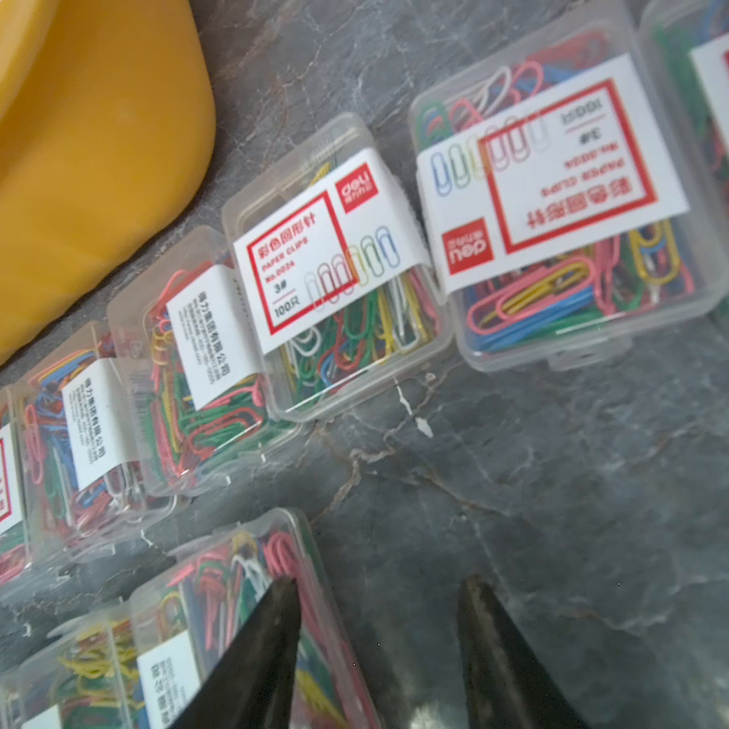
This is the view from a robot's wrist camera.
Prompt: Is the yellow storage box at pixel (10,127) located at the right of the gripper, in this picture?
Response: No.

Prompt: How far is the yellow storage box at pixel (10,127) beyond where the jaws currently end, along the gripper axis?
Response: 0.052 m forward.

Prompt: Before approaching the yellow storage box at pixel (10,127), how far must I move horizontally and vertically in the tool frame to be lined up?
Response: 0.093 m left, 0.091 m up.

